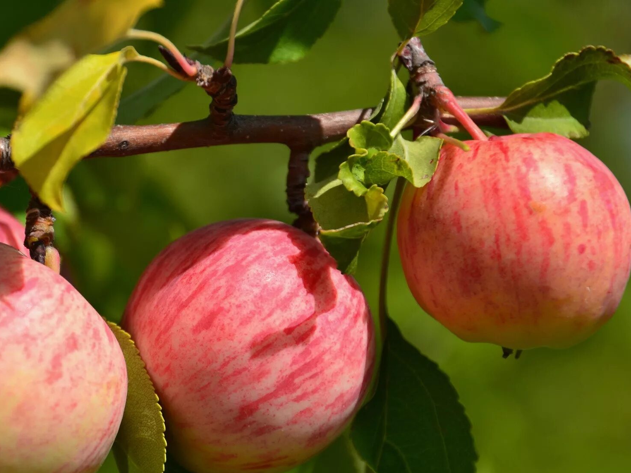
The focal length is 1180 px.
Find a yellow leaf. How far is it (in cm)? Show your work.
Pixel: (68, 122)
Edges: (27, 183), (128, 46)
Apparent span = sqrt((128 - 27)**2 + (183 - 46)**2) = 170 px
Actual span ~ 3.8 cm
Distance = focal length * actual span / apparent span = 1180 * 3.8 / 170 = 26.4 cm
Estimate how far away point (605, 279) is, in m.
0.325
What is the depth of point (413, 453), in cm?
36.4
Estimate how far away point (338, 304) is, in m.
0.329
